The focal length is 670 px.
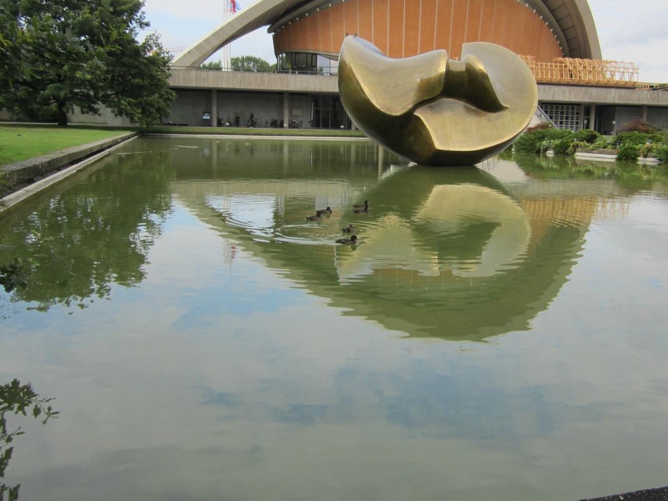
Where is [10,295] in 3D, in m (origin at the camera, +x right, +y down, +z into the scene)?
(-2.48, 0.34, 5.26)

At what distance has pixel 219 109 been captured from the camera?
142ft

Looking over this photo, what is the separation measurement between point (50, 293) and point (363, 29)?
42136 mm

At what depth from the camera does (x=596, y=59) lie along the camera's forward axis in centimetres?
4840

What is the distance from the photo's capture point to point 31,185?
33.7 feet

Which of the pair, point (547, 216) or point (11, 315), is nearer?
point (11, 315)

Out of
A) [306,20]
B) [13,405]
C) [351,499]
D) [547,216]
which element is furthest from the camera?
[306,20]

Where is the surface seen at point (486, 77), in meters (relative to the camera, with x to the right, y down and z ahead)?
(3.46, -3.91, 14.80)

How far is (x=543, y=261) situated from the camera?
6752 mm

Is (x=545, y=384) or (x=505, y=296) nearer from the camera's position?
(x=545, y=384)

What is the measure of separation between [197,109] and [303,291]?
39.5 meters

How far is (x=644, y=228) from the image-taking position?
344 inches

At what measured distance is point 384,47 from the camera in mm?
45292

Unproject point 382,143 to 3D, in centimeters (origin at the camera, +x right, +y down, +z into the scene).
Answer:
(121, -265, 1637)

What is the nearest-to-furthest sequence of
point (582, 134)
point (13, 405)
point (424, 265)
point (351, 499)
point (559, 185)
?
point (351, 499), point (13, 405), point (424, 265), point (559, 185), point (582, 134)

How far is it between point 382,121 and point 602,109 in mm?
38017

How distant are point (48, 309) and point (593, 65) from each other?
1823 inches

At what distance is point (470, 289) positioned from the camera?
5653 mm

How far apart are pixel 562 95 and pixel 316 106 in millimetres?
16226

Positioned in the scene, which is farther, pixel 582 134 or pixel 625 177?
pixel 582 134

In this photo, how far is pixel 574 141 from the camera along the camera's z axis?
26206mm

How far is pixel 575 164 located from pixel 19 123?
1019 inches

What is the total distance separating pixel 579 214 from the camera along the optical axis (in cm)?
986
